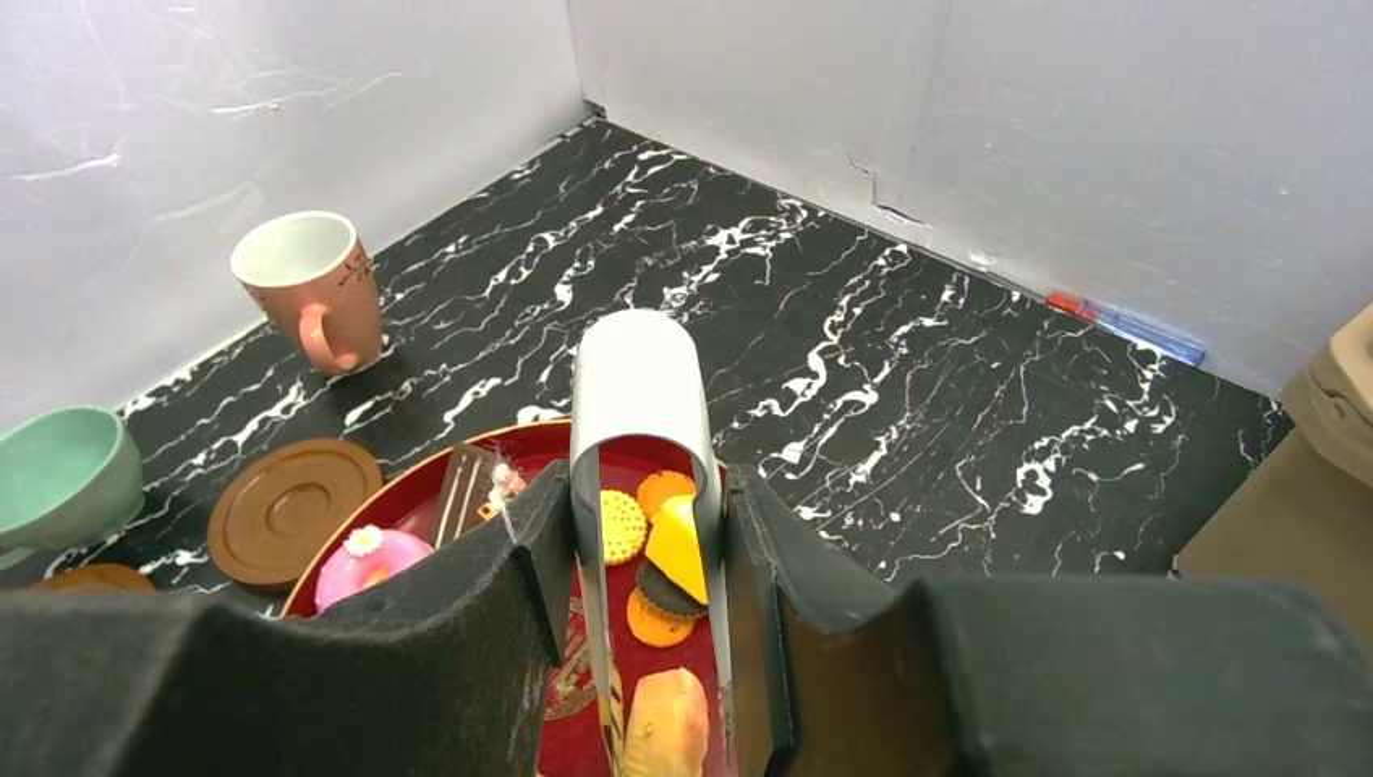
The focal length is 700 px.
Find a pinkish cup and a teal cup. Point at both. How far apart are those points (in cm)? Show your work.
Pinkish cup: at (301, 292), depth ≈ 46.1 cm
Teal cup: at (68, 454), depth ≈ 45.0 cm
Gap across the image ≈ 18.1 cm
Depth gap = 46.1 - 45.0 = 1.1 cm
Total distance = sqrt(gap across the image^2 + depth gap^2) = sqrt(18.1^2 + 1.1^2) = 18.1 cm
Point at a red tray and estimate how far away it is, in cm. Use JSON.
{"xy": [402, 505], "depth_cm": 44.9}
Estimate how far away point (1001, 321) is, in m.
0.564
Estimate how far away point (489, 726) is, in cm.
8.0
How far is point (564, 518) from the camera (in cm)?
12.8
